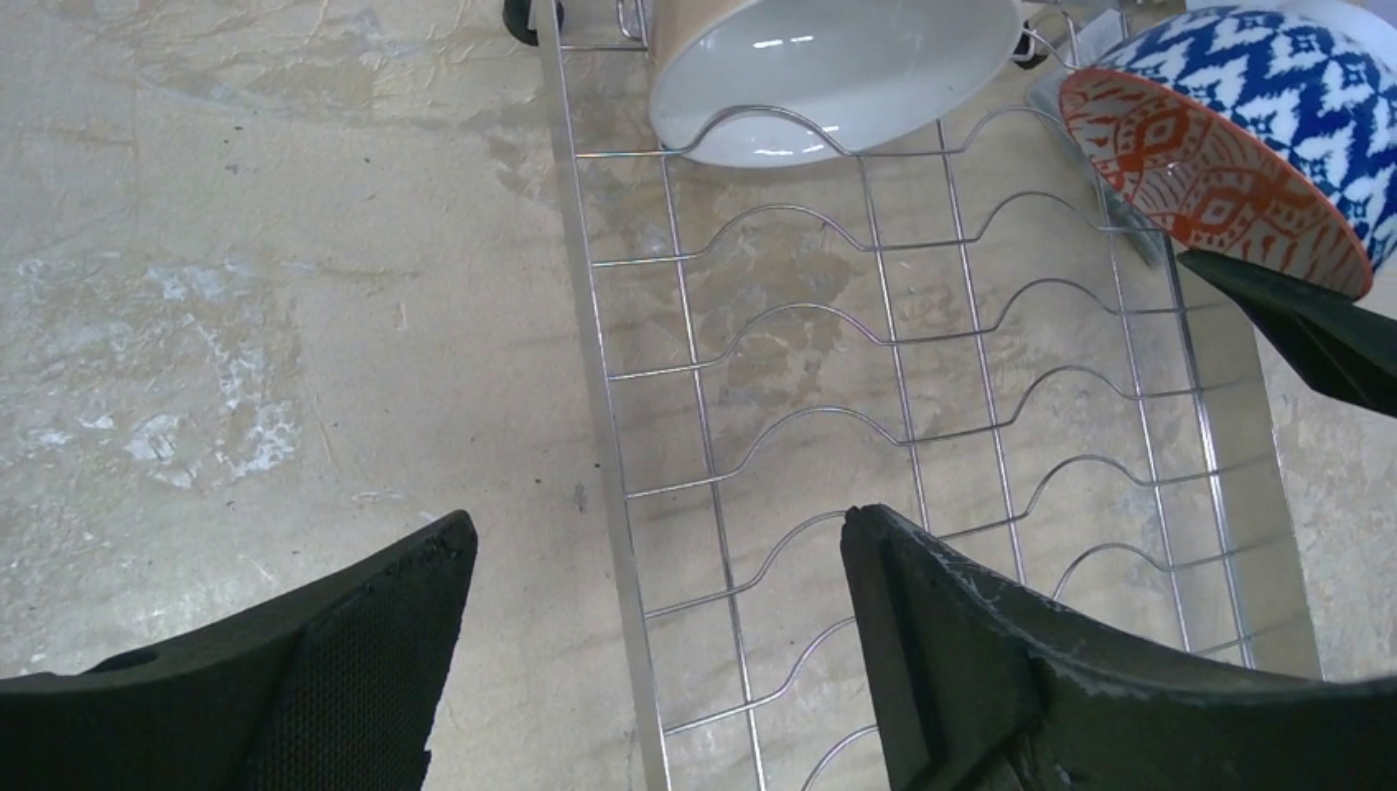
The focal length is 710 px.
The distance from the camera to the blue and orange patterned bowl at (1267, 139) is 7.4 inches.
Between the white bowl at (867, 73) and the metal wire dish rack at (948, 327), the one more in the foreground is the white bowl.
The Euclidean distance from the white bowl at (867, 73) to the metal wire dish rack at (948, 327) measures 5.0 inches.
